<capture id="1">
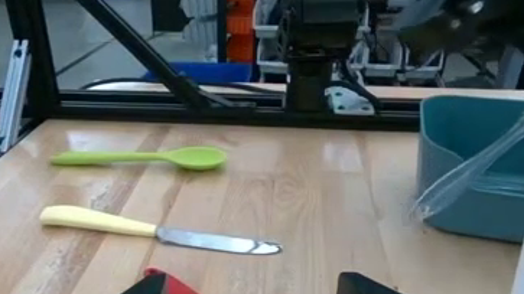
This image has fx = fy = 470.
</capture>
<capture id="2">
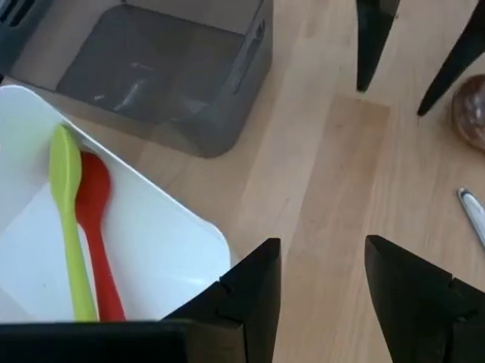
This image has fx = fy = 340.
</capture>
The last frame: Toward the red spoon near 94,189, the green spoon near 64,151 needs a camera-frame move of 0.2 inches right, 1.0 inches down and 1.1 inches forward.
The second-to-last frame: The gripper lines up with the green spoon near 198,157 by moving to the left.
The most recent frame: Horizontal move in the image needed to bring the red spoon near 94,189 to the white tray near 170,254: right.
